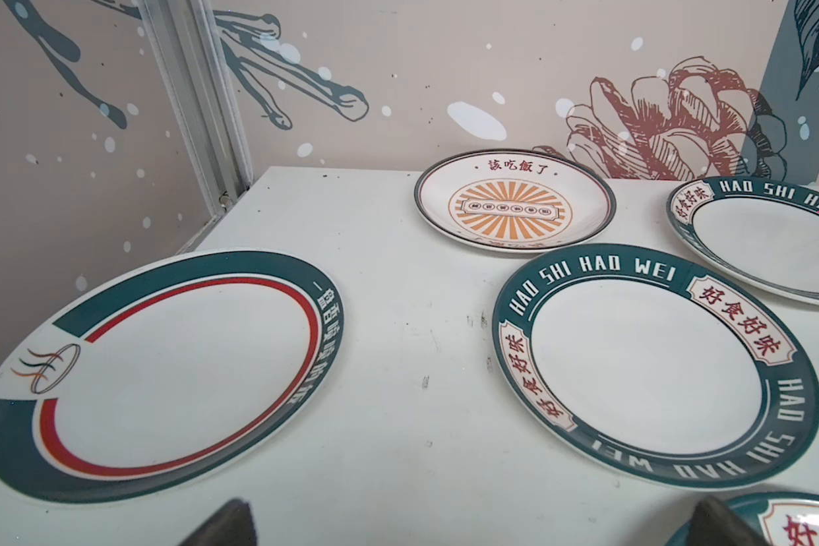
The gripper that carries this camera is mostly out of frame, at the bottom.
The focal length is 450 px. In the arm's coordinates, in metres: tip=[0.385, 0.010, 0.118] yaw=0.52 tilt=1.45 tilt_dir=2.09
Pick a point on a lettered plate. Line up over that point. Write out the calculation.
Lettered plate: at (657, 382)
Going straight down, the gripper lands: below the image
Offset right in the image ≈ 0.113 m
Offset up in the image ≈ 0.129 m
Image right, in the arm's axes = (cos(yaw), sin(yaw)) = (cos(0.52), sin(0.52)) = (0.868, 0.497)
Image up, in the arm's axes = (-sin(yaw), cos(yaw)) = (-0.497, 0.868)
Move = offset right * image right + offset up * image up = 0.113 * (0.868, 0.497) + 0.129 * (-0.497, 0.868) = (0.034, 0.168) m
Goal = tip + move = (0.385, 0.010) + (0.034, 0.168) = (0.419, 0.178) m
Length of the move = sqrt(0.034^2 + 0.168^2) = 0.171 m
Lined up already (within 0.02 m)? 0.171 >= 0.02, so no
